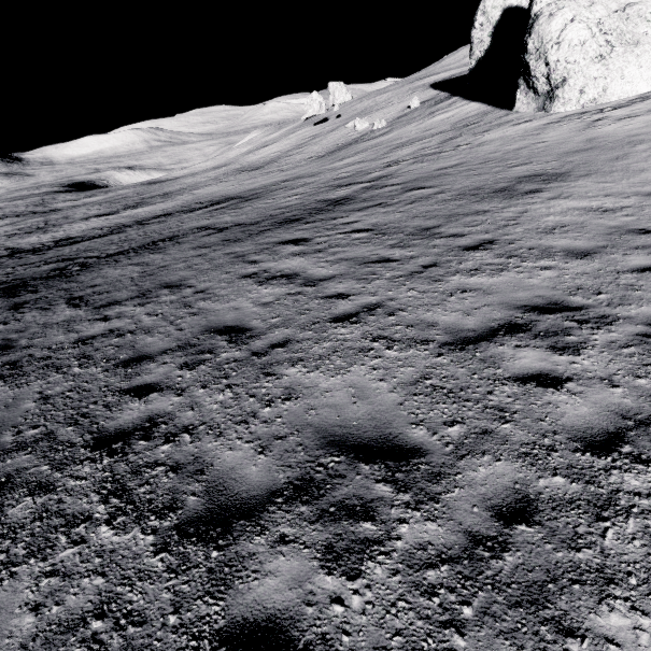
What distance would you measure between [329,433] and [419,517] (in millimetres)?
1378

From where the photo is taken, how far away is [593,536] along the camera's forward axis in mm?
2795

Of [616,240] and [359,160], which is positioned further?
[359,160]

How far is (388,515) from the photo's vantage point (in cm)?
317

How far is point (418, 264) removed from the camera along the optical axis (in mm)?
8166

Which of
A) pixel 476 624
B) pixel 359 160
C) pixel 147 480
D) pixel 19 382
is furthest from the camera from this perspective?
pixel 359 160

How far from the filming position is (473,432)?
152 inches

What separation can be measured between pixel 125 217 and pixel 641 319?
40.7 metres

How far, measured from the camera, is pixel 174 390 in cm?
535

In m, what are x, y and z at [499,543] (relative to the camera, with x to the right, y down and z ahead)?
(1.45, 1.82, 2.84)

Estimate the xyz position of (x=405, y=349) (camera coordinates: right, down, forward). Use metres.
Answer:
(1.25, 0.37, 5.40)

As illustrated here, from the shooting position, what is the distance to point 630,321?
17.0 ft

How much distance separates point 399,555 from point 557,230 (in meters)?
8.63

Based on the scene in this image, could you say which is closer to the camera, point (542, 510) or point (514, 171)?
point (542, 510)

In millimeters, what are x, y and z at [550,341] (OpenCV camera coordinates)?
(3312, 240, 5072)

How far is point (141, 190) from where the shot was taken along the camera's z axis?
223ft

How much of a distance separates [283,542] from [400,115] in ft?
150

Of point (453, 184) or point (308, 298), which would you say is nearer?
point (308, 298)

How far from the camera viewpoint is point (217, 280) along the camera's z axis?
9640 millimetres

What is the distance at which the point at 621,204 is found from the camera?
9.00 m

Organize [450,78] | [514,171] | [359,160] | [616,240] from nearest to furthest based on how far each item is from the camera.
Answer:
[616,240] → [514,171] → [359,160] → [450,78]

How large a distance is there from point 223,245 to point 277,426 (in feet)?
34.2

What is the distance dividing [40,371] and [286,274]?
5575mm
